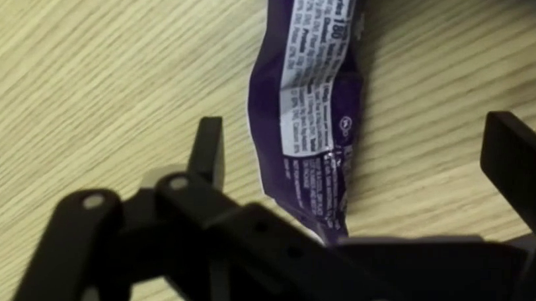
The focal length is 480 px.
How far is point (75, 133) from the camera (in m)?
0.255
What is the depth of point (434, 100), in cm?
18.8
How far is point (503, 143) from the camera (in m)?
0.145
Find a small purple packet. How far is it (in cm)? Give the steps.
Pixel: (303, 101)
Edge pixels: (257, 57), (359, 72)
Size in pixels = √((359 - 257)² + (72 - 57)²) = 103 px
Real size ≈ 3.8 cm
Depth = focal length × real size / size in pixels = 480 × 3.8 / 103 = 17.7 cm
